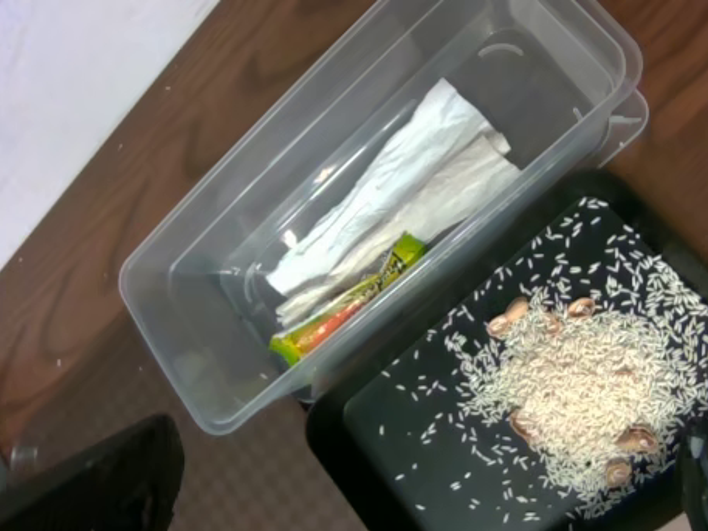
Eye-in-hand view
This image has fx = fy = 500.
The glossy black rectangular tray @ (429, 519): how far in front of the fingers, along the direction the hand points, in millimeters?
183 mm
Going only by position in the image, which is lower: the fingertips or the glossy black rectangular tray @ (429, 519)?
the glossy black rectangular tray @ (429, 519)
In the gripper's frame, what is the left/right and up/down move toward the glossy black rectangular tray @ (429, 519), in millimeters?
right by 4 mm, then down by 237 mm
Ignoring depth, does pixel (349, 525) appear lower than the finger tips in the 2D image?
yes
